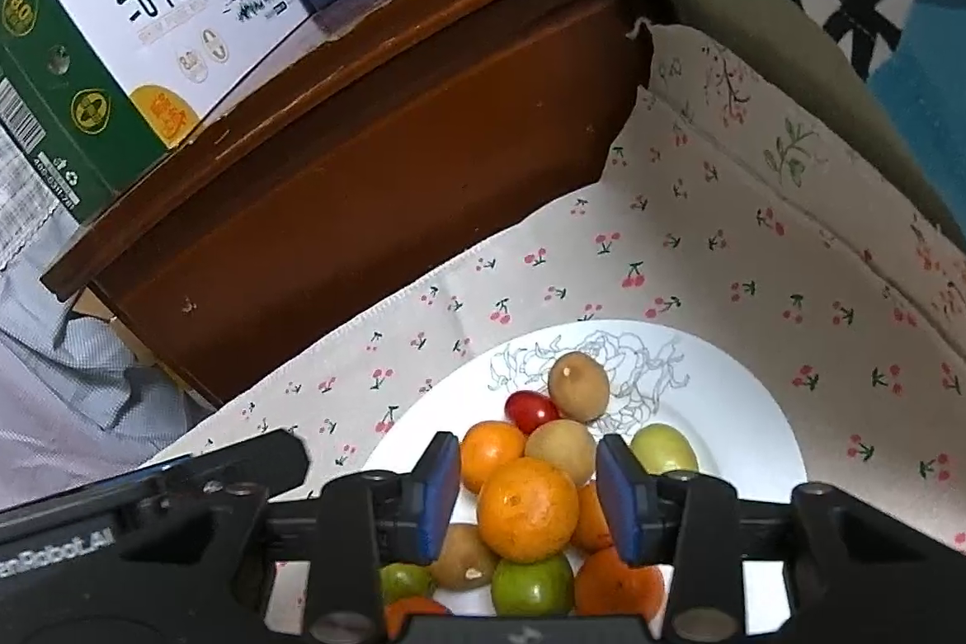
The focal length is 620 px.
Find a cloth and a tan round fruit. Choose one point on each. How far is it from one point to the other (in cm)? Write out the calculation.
Cloth: at (730, 223), depth: about 28.5 cm
Tan round fruit: at (579, 383), depth: about 24.7 cm
Gap across the image: about 10.5 cm
Depth gap = 28.5 - 24.7 = 3.8 cm
Distance = sqrt(gap across the image^2 + depth gap^2) = sqrt(10.5^2 + 3.8^2) = 11.2 cm
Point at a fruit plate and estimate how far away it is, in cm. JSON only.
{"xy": [666, 375], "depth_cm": 25.0}
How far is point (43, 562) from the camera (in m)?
0.092
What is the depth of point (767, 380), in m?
0.238
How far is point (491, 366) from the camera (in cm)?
29.9
